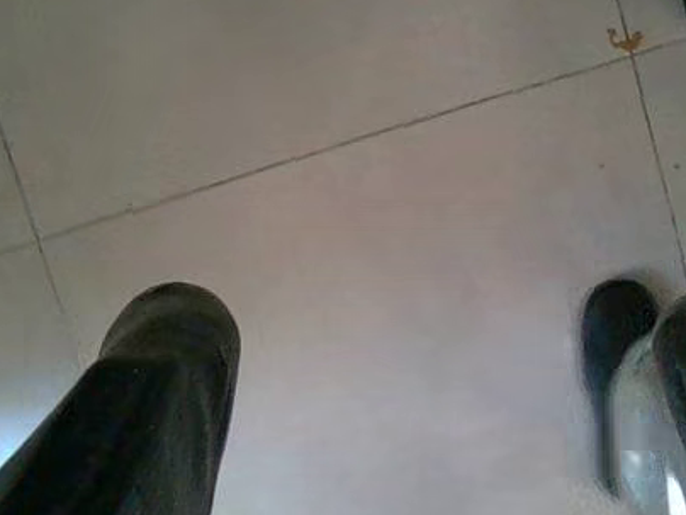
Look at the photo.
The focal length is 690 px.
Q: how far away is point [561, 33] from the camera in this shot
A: Roughly 576 mm.
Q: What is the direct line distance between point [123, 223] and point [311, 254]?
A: Roughly 182 mm.
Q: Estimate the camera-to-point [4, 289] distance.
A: Roughly 698 mm.
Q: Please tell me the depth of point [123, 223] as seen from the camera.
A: Roughly 664 mm.
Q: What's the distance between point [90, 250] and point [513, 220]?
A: Roughly 394 mm.
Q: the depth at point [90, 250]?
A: Roughly 673 mm.
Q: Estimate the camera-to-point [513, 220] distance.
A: Roughly 594 mm.
